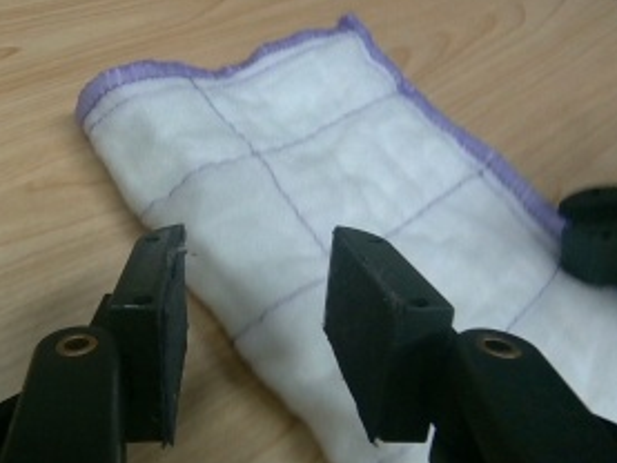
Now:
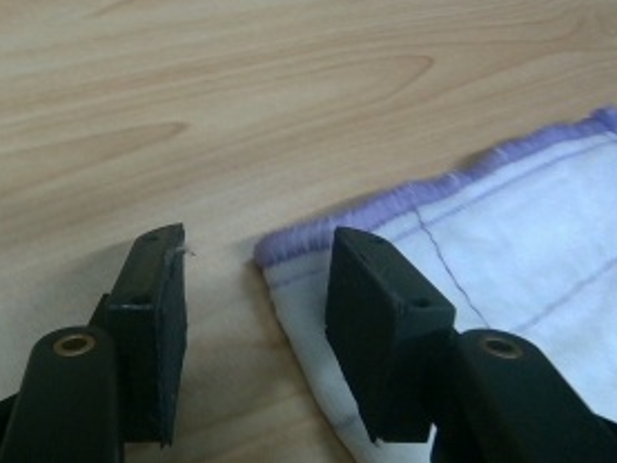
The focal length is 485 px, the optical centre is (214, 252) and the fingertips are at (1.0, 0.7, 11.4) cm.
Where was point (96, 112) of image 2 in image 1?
out of view
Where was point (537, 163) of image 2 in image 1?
[291, 53]
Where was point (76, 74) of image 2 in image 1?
out of view
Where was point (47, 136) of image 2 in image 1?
out of view
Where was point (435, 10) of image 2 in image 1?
out of view
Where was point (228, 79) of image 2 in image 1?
[52, 16]
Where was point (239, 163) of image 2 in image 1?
[61, 71]
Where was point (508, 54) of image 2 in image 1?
out of view
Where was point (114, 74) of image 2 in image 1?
out of view
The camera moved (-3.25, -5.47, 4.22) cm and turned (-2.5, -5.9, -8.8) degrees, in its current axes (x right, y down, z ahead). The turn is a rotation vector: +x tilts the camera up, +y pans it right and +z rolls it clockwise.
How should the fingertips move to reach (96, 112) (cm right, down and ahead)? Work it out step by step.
Same point in image 1: out of view, so can't triangulate
Depth by eye ≈ 12.9 cm
Right of the camera = (x - centre x) * depth / focal length = (96 - 214) * 12.9 / 485 = -3.1 cm
Down from the camera = (y - centre y) * depth / focal length = (112 - 252) * 12.9 / 485 = -3.7 cm
From the fingertips = (right, down, depth) - fingertips = (-3.1, -3.7, 12.9) - (1.0, 0.7, 11.4) = (-4.1, -4.4, 1.5) cm
Would the fingertips close on that exact spot? no
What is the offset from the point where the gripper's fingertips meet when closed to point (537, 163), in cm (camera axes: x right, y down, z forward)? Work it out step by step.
Same point in image 1: (291, 53)
Lens distortion: small
Without the rotation = (291, 53) rotated by (2.5, 5.9, 8.8) degrees = (378, 41)
Parallax in x = 378 - 537 = -159 px
Pixels from centre = 378 - 214 = 164 px
Depth = (focal length * move right - pixels from centre * move ahead) / parallax = (485 * (-3.25) - 164 * 4.22) / (-159) = (-1576.25 - 692.08) / (-159) = -2268.33 / (-159) = 14.3 cm
Right of the camera = (x - centre x) * depth / focal length = (537 - 214) * 14.3 / 485 = 9.5 cm
Down from the camera = (y - centre y) * depth / focal length = (163 - 252) * 14.3 / 485 = -2.6 cm
From the fingertips = (right, down, depth) - fingertips = (9.5, -2.6, 14.3) - (1.0, 0.7, 11.4) = (8.5, -3.3, 2.9) cm
Would the fingertips close on that exact spot? no
